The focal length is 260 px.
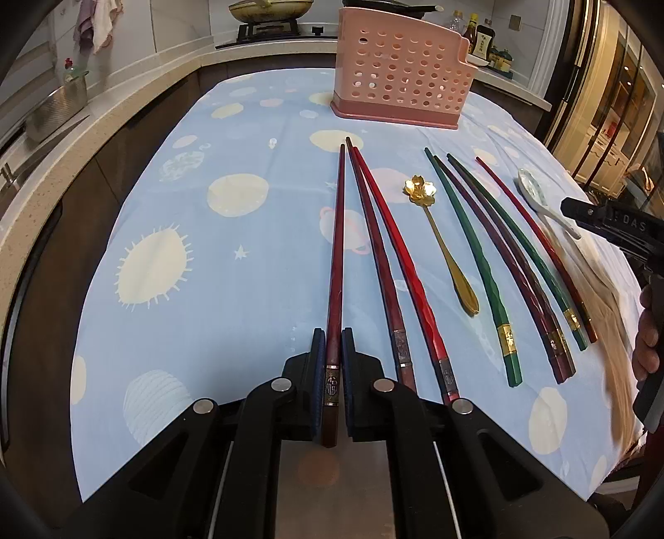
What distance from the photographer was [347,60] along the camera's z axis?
218mm

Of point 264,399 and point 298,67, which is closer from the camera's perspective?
point 264,399

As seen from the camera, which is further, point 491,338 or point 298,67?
point 298,67

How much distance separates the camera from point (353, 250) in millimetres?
161

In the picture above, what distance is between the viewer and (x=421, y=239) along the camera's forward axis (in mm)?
170

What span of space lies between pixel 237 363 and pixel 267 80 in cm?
47.3

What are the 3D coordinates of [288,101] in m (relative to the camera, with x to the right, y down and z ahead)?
(-0.062, -0.236, 0.300)

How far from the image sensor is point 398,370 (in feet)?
0.391

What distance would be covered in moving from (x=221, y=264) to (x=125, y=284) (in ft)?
0.254

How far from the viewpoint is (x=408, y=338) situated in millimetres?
131

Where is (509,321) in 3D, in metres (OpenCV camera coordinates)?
(0.118, 0.035, 0.137)

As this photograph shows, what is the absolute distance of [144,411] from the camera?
9.4cm

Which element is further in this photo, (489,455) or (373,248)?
(373,248)

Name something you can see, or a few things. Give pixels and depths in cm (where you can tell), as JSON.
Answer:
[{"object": "gold flower spoon", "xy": [440, 236], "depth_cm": 17.4}, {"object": "pink perforated holder", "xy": [401, 79], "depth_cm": 23.5}, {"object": "dark red chopstick", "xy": [336, 257], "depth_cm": 15.6}, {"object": "sink", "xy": [8, 192]}]

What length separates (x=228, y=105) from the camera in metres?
0.297

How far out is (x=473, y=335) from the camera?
13.2 cm

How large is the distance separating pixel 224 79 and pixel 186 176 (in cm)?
63.5

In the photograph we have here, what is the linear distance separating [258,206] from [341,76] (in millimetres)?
204
